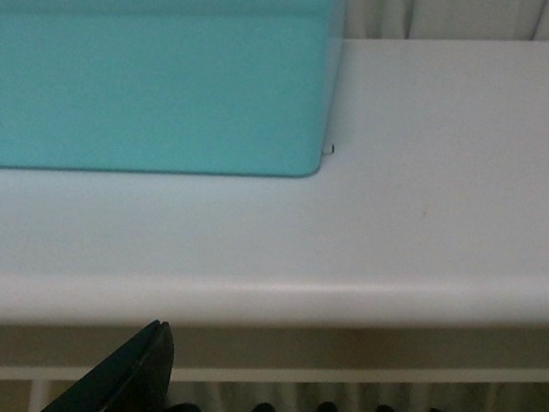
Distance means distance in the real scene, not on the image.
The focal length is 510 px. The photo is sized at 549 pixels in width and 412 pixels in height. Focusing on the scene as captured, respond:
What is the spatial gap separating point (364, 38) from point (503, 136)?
286 millimetres

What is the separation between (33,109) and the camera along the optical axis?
313 millimetres

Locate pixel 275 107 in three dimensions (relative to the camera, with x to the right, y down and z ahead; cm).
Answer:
(0.1, -5.5, 28.9)

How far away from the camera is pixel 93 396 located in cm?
7.8

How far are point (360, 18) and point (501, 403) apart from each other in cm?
64.8

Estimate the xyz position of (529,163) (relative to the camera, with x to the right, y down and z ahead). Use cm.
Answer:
(17.6, -3.0, 33.6)

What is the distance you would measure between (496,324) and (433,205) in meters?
0.084

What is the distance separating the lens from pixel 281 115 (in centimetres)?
29.1

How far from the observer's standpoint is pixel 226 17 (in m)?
0.265

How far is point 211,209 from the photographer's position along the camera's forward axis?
0.967ft

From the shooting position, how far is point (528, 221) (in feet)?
0.899

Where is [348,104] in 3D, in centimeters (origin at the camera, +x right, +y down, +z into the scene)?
(6.5, -8.7, 43.7)

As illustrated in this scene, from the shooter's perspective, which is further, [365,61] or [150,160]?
[365,61]

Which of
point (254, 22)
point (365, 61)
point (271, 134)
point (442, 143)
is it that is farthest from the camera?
point (365, 61)

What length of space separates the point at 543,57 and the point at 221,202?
43.8 cm

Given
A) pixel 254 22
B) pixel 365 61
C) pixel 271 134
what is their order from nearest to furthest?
pixel 254 22 → pixel 271 134 → pixel 365 61

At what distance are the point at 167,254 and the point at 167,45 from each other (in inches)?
4.39

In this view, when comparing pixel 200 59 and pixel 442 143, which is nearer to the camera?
pixel 200 59

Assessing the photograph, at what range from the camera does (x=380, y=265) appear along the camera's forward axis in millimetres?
247

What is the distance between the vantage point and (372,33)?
23.59 inches

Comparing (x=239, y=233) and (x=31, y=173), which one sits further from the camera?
(x=31, y=173)

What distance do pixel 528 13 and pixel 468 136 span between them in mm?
303

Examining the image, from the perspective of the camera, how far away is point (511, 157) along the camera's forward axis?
1.130ft
